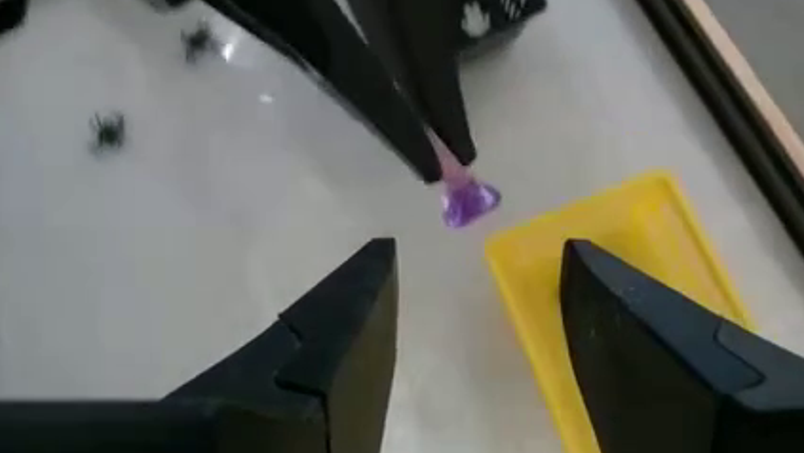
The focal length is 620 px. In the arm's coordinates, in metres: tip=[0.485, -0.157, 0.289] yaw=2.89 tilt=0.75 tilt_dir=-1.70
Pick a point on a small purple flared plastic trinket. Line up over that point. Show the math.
Small purple flared plastic trinket: pixel (470, 200)
Going straight down, the gripper lands at: (506, 375)
Offset right in the image ≈ -0.006 m
Offset up in the image ≈ 0.023 m
Image right, in the arm's axes = (cos(yaw), sin(yaw)) = (cos(2.89), sin(2.89)) = (-0.969, 0.249)
Image up, in the arm's axes = (-sin(yaw), cos(yaw)) = (-0.249, -0.969)
Move = offset right · image right + offset up · image up = -0.006 · (-0.969, 0.249) + 0.023 · (-0.249, -0.969) = (0.000, -0.024) m
New position = tip + move = (0.485, -0.157) + (0.000, -0.024) = (0.485, -0.181) m
Length of the move = √(0.000² + (-0.024)²) = 0.024 m
Lined up to begin with (within 0.02 m)? 0.024 ≥ 0.02, so no
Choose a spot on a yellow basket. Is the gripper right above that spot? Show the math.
Yellow basket: pixel (635, 219)
Going straight down, the gripper lands at: (506, 375)
Offset right in the image ≈ 0.080 m
Offset up in the image ≈ 0.089 m
Image right, in the arm's axes = (cos(yaw), sin(yaw)) = (cos(2.89), sin(2.89)) = (-0.969, 0.249)
Image up, in the arm's axes = (-sin(yaw), cos(yaw)) = (-0.249, -0.969)
Move = offset right · image right + offset up · image up = 0.080 · (-0.969, 0.249) + 0.089 · (-0.249, -0.969) = (-0.100, -0.066) m
New position = tip + move = (0.485, -0.157) + (-0.100, -0.066) = (0.385, -0.223) m
Length of the move = √((-0.100)² + (-0.066)²) = 0.120 m
Lined up (within 0.02 m)? 0.120 ≥ 0.02, so no
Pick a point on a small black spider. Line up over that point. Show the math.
Small black spider: pixel (107, 124)
Going straight down, the gripper lands at: (506, 375)
Offset right in the image ≈ -0.277 m
Offset up in the image ≈ 0.169 m
Image right, in the arm's axes = (cos(yaw), sin(yaw)) = (cos(2.89), sin(2.89)) = (-0.969, 0.249)
Image up, in the arm's axes = (-sin(yaw), cos(yaw)) = (-0.249, -0.969)
Move = offset right · image right + offset up · image up = -0.277 · (-0.969, 0.249) + 0.169 · (-0.249, -0.969) = (0.226, -0.233) m
New position = tip + move = (0.485, -0.157) + (0.226, -0.233) = (0.711, -0.390) m
Length of the move = √(0.226² + (-0.233)²) = 0.325 m
Lined up to begin with (within 0.02 m)? 0.325 ≥ 0.02, so no
